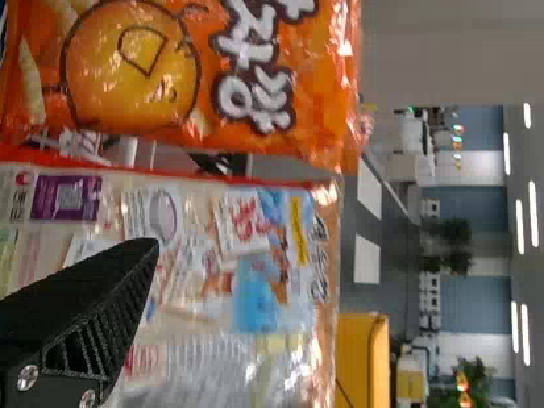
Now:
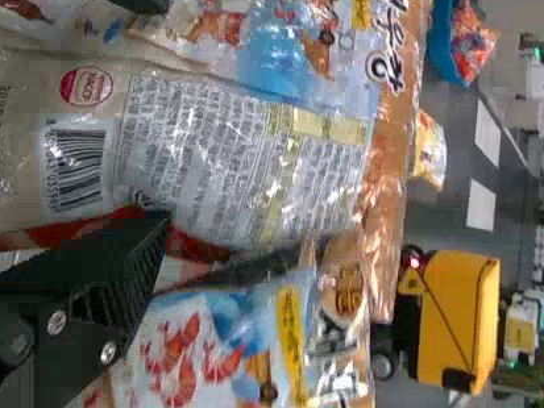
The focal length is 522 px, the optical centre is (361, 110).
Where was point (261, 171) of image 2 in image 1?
[249, 385]
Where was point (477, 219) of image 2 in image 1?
[364, 273]
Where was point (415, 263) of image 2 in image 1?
hidden
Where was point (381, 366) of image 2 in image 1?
out of view
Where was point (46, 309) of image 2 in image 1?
on the gripper
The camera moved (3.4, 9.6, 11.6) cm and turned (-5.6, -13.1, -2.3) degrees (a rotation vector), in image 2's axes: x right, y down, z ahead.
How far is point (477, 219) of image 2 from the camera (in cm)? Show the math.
In image 1: (364, 273)
Lens distortion: small
Without the rotation = (364, 273) rotated by (5.6, 13.1, 2.3) degrees = (478, 224)
Disparity in y = 224 − 219 = 5 px, too small to triangulate
Estimated depth ≈ 608.9 cm
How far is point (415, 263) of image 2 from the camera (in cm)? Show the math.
In image 1: hidden, so can't triangulate
Estimated depth ≈ 310.6 cm
